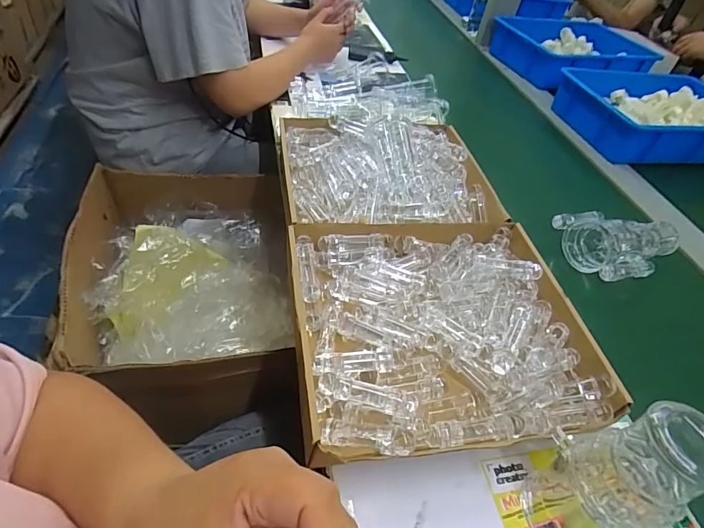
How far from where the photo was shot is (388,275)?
51.5 cm

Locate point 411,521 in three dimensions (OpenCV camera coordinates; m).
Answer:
(0.051, 0.222, 0.372)

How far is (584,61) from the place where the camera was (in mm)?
1096

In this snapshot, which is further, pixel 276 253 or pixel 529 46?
pixel 529 46

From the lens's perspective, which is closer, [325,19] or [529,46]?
[325,19]

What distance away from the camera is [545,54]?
1.115m

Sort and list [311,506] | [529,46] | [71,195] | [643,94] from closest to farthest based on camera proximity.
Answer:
1. [311,506]
2. [643,94]
3. [529,46]
4. [71,195]

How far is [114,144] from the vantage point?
0.847m

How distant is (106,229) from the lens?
2.625 ft

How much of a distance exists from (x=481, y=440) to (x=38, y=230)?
5.736ft

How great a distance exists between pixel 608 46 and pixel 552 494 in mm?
1375

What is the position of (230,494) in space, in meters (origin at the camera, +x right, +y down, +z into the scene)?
(-0.050, 0.095, 0.179)

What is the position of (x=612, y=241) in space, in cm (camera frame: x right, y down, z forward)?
(37.6, -3.2, 62.5)

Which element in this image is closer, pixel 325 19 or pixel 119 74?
pixel 119 74

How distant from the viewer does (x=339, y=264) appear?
52.4cm

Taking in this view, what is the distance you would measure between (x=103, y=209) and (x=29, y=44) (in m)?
2.101

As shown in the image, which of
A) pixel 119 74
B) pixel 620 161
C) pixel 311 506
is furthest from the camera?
pixel 620 161

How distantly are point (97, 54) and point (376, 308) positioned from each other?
0.705 meters

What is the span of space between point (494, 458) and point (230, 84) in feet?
2.311

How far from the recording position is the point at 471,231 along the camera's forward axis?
0.583 m

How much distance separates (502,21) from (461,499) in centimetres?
131.1

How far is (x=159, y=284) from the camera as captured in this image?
0.743 meters

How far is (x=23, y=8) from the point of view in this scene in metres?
2.163
